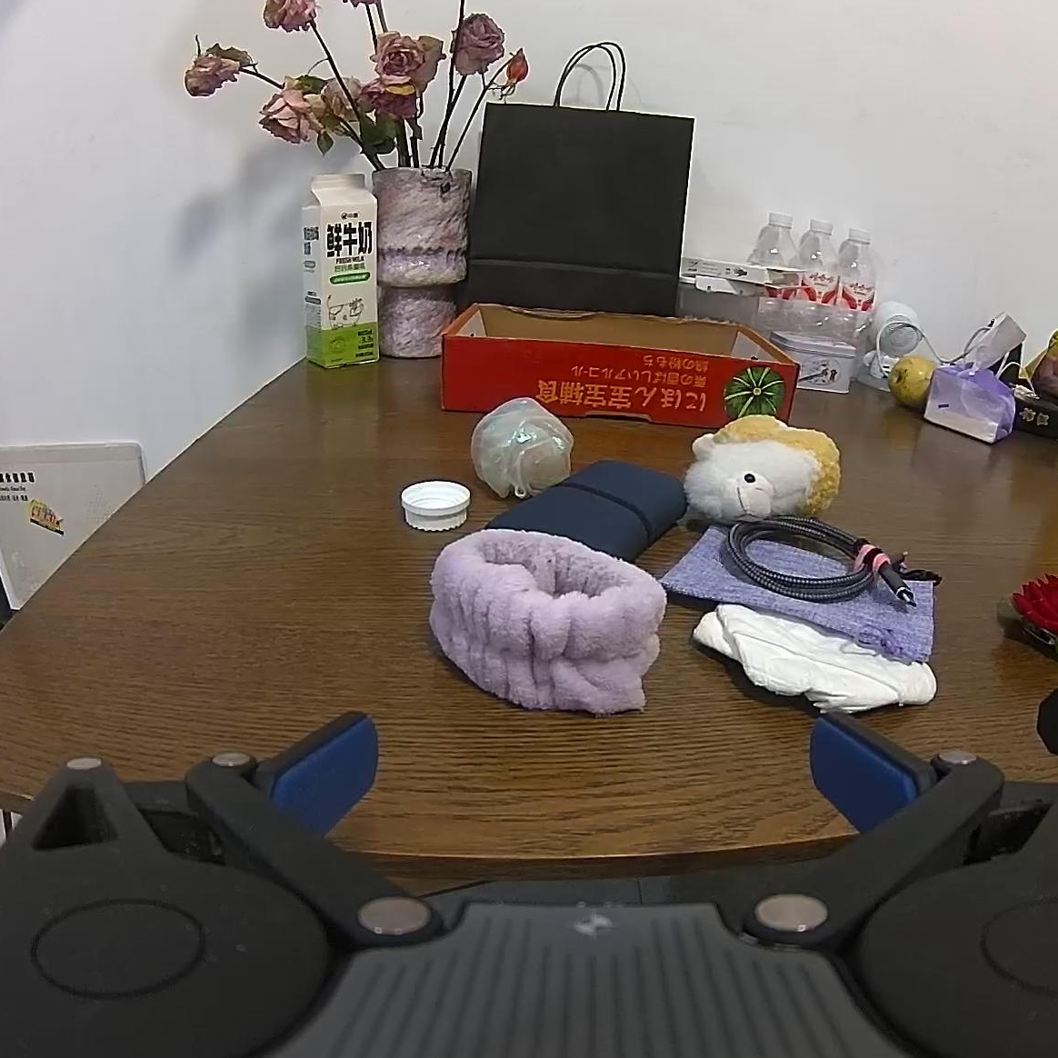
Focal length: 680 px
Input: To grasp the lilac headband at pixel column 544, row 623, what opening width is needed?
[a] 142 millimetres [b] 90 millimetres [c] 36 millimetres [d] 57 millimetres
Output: [b] 90 millimetres
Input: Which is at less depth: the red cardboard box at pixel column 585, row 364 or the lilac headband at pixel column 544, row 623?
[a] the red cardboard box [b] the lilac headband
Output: [b] the lilac headband
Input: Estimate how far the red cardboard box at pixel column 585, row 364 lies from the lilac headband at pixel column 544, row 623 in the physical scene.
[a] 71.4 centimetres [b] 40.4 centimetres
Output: [b] 40.4 centimetres
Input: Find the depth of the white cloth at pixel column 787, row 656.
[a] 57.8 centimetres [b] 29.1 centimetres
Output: [b] 29.1 centimetres
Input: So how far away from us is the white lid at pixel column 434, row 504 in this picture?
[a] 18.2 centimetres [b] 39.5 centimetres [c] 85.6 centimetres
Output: [b] 39.5 centimetres
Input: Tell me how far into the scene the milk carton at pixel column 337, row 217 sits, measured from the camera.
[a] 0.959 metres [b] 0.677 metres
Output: [b] 0.677 metres
